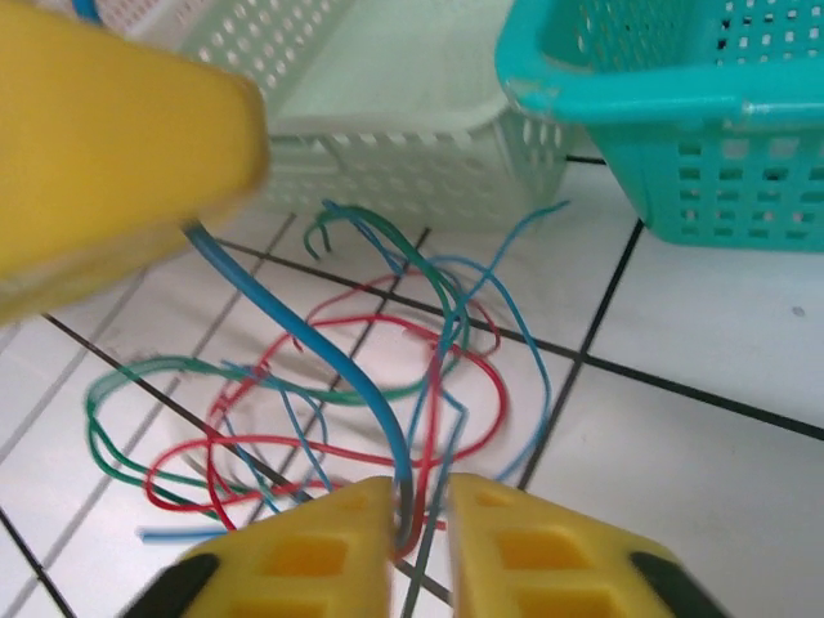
Moving the teal basket seen at (697,95) over to the white basket seen at (393,121) requires a horizontal shift in the frame to the left.
best vertical move in the frame to get away from the white basket seen at (393,121): down
In terms of distance from the viewer, the teal basket seen at (697,95) is, compared with the white basket seen at (393,121), closer.
